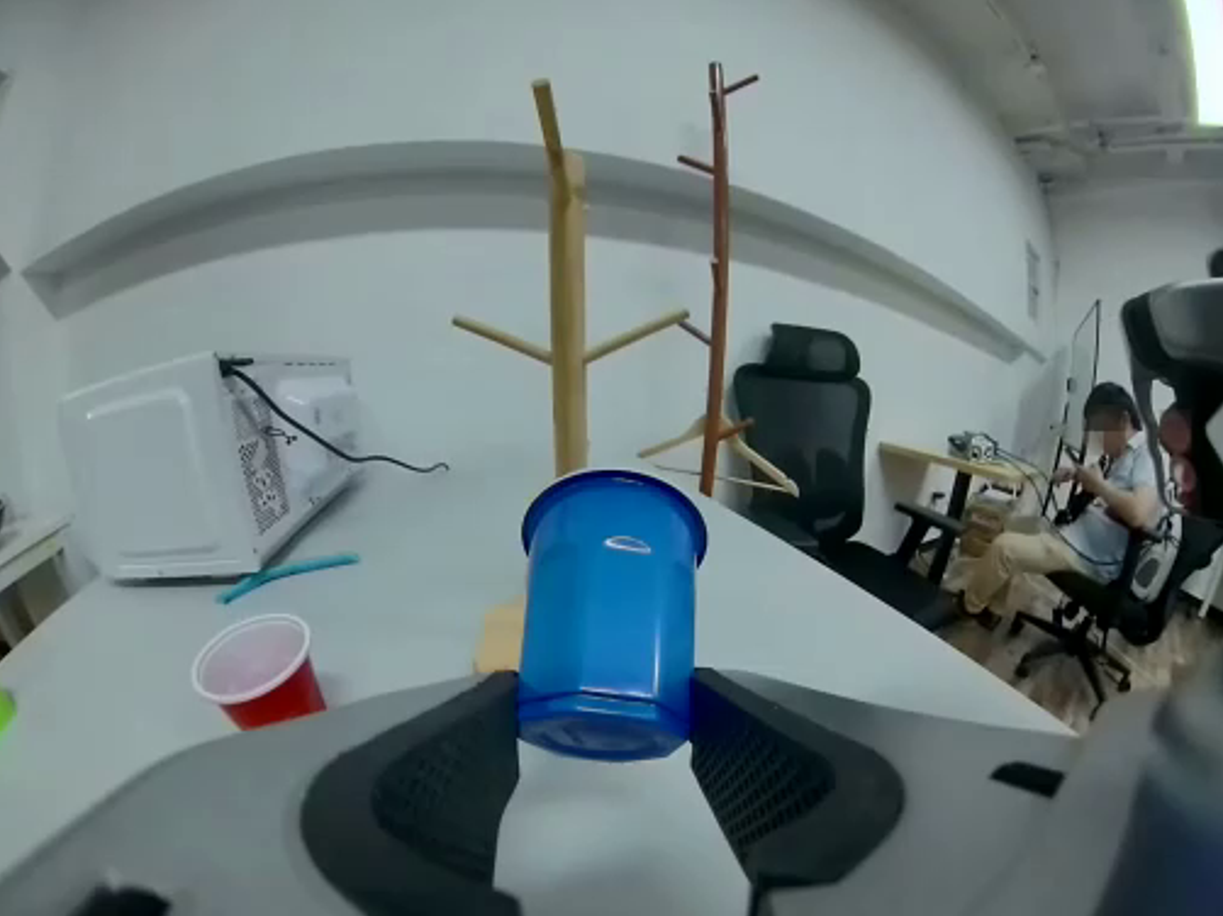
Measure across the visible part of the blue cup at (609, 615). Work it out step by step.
Real span ~ 4.6 cm
Opposite edges: (528, 614), (693, 617)
Span in the image = sqrt((693 - 528)**2 + (617 - 614)**2) = 165 px
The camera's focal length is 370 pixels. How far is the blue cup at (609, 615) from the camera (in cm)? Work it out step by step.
Distance = focal length * real span / span in the image = 370 * 4.6 / 165 = 10.3 cm
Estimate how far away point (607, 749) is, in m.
0.091
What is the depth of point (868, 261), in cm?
110.8
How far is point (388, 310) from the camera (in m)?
0.771
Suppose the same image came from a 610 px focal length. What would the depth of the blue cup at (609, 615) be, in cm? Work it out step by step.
Distance = focal length * real span / span in the image = 610 * 4.6 / 165 = 17.0 cm
